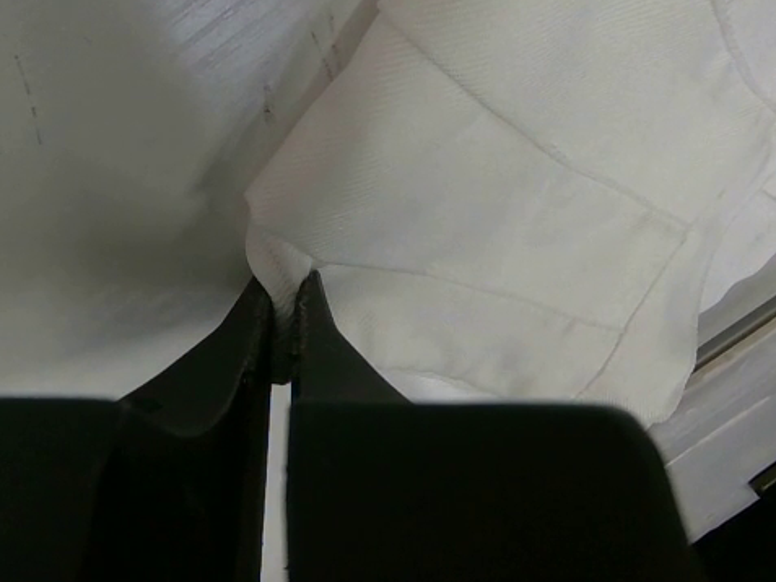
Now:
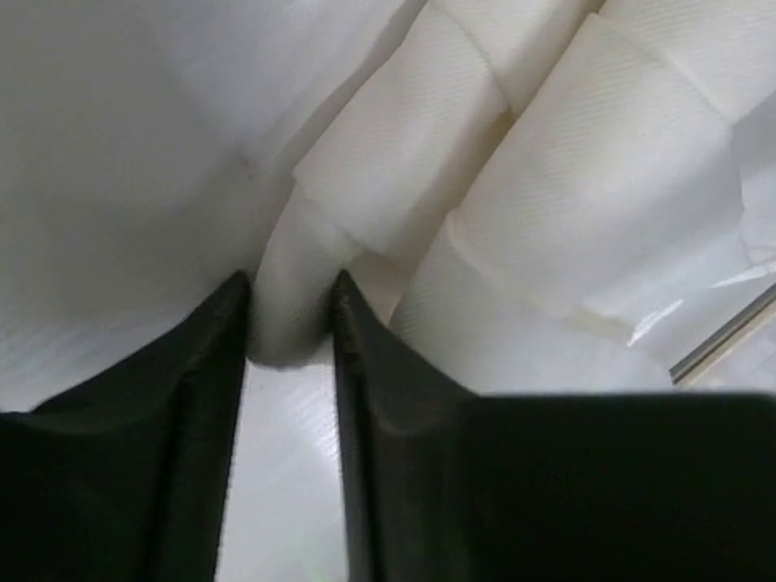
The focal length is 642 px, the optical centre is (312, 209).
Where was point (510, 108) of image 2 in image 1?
moved
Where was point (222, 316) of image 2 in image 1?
on the gripper
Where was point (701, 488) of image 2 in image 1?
on the gripper
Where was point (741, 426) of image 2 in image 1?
on the gripper
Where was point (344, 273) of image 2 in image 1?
on the gripper
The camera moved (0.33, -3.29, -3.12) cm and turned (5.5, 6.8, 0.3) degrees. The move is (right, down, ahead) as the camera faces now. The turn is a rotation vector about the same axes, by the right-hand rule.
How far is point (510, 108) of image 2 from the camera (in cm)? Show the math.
Match in image 1: it moved, so can't triangulate
Depth ~ 12.9 cm
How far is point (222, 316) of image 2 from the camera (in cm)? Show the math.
Match in image 1: it moves with the camera, so can't triangulate
Depth ~ 11.5 cm
